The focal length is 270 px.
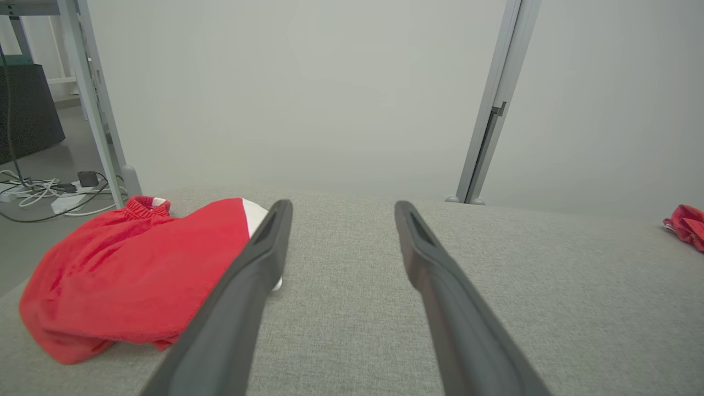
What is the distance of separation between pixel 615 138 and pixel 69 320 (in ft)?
3.280

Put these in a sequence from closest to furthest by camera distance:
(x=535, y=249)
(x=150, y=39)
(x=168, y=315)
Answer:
(x=168, y=315)
(x=535, y=249)
(x=150, y=39)

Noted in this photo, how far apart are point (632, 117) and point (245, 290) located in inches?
36.31

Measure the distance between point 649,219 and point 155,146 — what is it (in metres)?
1.423

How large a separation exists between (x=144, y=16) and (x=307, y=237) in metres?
0.692

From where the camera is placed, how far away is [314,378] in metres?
0.188

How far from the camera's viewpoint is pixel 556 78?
608 millimetres

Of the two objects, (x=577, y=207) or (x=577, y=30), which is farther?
(x=577, y=207)

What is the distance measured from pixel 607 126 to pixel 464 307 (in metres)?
0.851

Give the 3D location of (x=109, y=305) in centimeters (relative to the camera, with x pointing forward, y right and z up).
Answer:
(18.8, -17.6, -8.3)

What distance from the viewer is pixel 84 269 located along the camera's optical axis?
0.238 m

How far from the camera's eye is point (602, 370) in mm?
197

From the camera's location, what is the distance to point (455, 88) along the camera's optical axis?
0.635 meters

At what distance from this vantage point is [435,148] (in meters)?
0.702

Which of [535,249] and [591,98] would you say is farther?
[591,98]

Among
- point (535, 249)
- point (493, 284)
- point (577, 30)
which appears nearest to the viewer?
point (493, 284)

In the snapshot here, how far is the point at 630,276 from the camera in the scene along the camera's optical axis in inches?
11.59

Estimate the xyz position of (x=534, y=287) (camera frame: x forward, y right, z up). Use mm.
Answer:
(272, 186, -98)

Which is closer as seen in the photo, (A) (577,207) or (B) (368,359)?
(B) (368,359)

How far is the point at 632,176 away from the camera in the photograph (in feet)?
2.255

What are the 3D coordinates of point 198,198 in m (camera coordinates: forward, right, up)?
(0.420, -0.241, -0.012)

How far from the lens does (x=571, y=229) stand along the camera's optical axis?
0.390 metres

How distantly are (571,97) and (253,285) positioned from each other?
811mm
